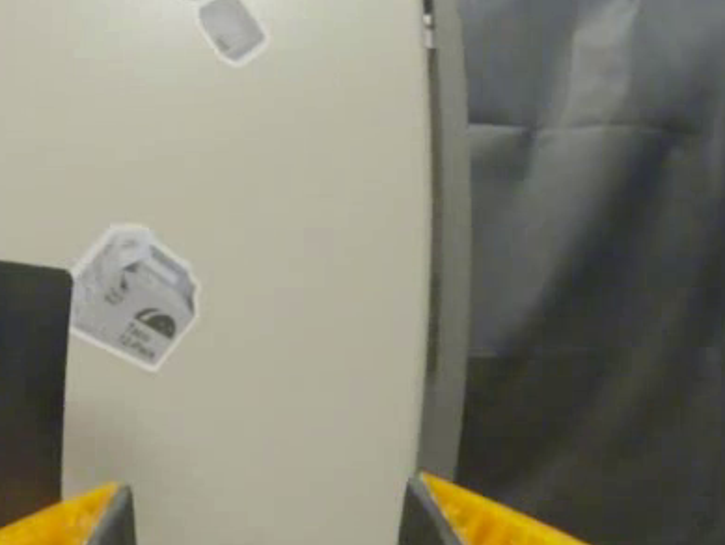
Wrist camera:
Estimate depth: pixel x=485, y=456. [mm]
Looks like 804 mm.
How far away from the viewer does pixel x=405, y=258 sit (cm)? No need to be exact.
That's 29 cm.
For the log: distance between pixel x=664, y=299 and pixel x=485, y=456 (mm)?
Roughly 370 mm.
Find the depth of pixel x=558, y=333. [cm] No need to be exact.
Depth: 82 cm.
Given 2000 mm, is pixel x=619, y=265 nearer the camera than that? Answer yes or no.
yes
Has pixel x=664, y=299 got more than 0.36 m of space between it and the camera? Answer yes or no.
yes
